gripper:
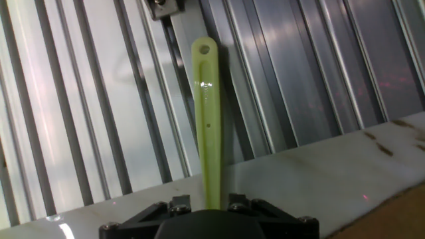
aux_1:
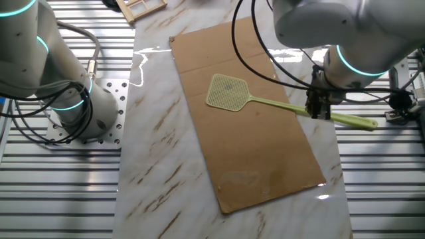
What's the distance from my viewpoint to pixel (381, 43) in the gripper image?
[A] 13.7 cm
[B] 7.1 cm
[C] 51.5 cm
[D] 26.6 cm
D

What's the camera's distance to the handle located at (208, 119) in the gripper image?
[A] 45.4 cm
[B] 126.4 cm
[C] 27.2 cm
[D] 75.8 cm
C

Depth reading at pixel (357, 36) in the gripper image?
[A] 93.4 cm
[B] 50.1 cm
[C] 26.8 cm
C

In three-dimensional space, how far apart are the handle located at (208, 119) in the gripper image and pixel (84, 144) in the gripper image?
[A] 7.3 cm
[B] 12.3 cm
B

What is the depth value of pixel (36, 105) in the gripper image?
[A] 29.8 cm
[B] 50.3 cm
A

